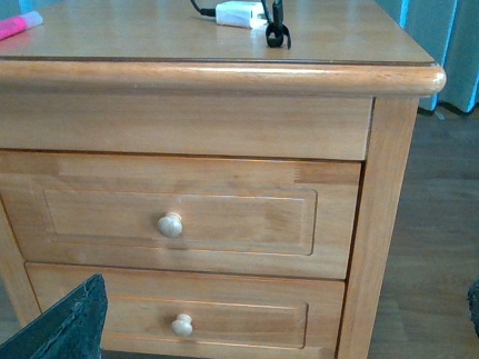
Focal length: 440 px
Robot, how far forward along the approach axis is the drawer @ (255, 215) from your fingertips? (Unit: mm)
298 millimeters
am I lined up on the charger plug @ (241, 15) to within 30 millimeters
Write 1 for yes and 0 for no.
1
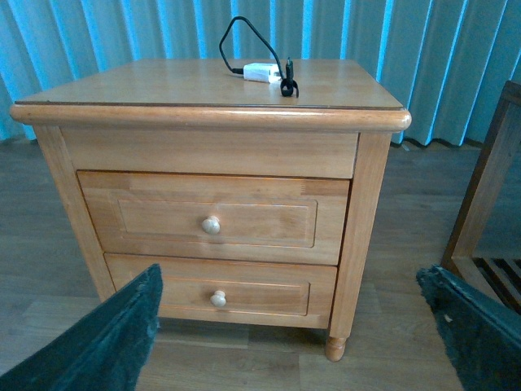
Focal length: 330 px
Robot, how far forward along the approach axis is the drawer @ (212, 220) from your fingertips? (Unit: mm)
297 millimeters
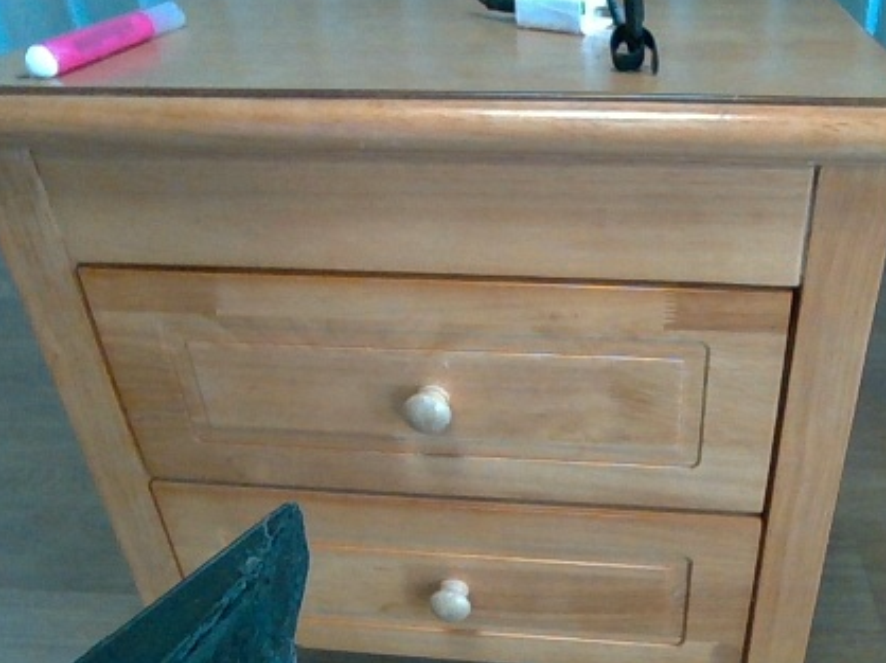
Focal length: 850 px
Robot, how far forward along the approach axis is the knob @ (431, 409) from your fingertips? (Unit: mm)
289 millimeters
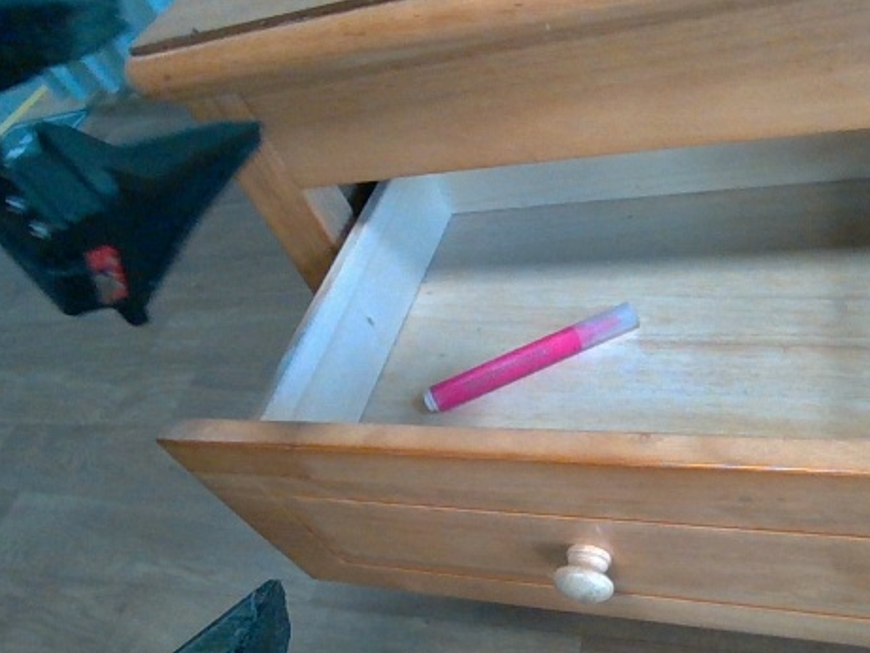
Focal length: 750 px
Robot, how far forward along the approach axis is the round knob @ (585, 574) from your fingertips? (Unit: mm)
157 millimeters
